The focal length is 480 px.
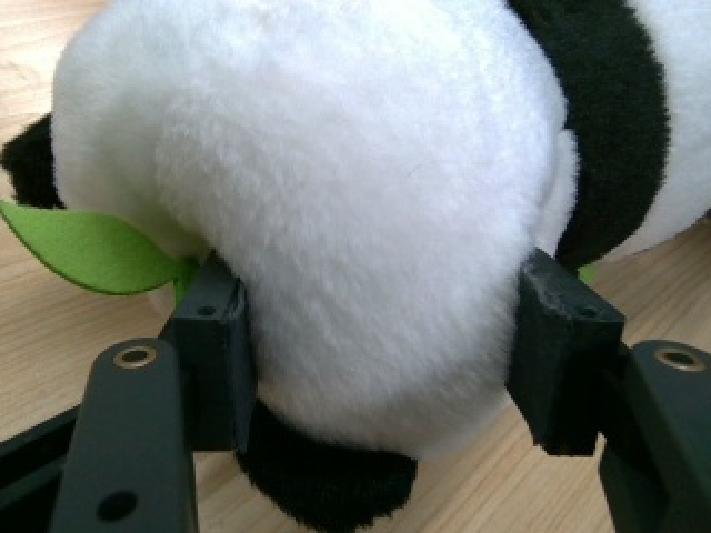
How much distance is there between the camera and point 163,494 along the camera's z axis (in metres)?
0.048

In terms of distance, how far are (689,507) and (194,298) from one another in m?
0.070

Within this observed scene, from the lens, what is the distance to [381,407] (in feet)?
0.288

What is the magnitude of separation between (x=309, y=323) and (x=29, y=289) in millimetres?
123

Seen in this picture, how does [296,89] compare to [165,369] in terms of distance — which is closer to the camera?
[165,369]

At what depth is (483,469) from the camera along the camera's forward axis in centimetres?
16.0

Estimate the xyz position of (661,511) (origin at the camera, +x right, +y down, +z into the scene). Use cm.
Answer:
(3.9, 3.2, 6.5)

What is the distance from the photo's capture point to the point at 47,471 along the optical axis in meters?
0.065

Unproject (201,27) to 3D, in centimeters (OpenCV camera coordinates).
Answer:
(-3.3, -5.1, 10.1)

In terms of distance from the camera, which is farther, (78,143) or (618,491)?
(78,143)

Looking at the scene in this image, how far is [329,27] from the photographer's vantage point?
100 mm

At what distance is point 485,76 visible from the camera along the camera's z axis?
0.336ft

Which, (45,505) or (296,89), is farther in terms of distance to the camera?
(296,89)

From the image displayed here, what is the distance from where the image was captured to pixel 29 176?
124 millimetres

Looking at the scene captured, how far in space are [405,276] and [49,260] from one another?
7.1 cm

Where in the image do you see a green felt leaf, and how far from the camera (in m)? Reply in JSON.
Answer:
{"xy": [85, 247], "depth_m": 0.098}

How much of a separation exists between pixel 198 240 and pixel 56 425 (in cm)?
4.3

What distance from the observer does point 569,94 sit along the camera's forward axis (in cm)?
11.8
